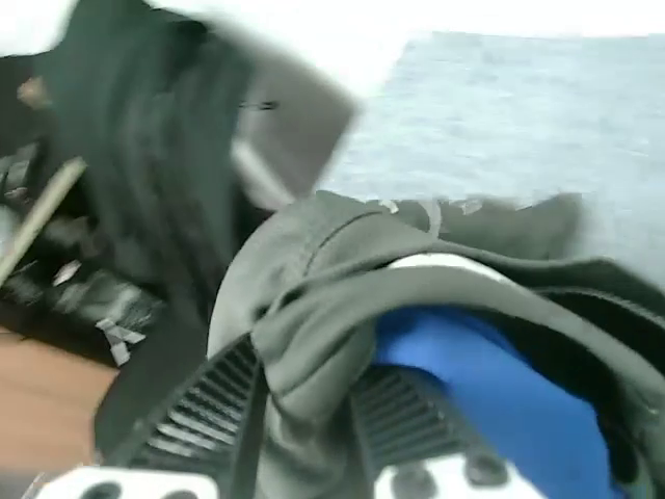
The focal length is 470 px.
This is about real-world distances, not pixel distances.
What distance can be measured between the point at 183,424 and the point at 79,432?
5.035 ft

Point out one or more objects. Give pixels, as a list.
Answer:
- blue shirt (489, 384)
- bunched-up olive shirt (343, 259)

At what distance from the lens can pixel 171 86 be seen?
0.58 meters

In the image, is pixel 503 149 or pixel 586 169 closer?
pixel 586 169

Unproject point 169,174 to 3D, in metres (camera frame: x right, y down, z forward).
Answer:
(-0.207, -0.099, 0.602)

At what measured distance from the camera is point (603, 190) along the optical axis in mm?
374

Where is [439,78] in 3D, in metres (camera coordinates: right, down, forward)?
(0.120, -0.192, 0.523)

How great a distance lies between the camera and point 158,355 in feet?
3.38

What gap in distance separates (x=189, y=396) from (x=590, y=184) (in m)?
0.38

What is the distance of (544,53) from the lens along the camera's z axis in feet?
1.54

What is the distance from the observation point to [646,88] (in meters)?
0.40

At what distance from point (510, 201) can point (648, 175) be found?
3.99 inches

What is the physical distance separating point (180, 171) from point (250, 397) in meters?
0.55

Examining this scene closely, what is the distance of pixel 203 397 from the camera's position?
96 millimetres

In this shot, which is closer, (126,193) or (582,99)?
(582,99)

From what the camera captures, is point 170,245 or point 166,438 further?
point 170,245

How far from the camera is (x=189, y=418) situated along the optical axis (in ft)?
0.30

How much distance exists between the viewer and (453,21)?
543 millimetres
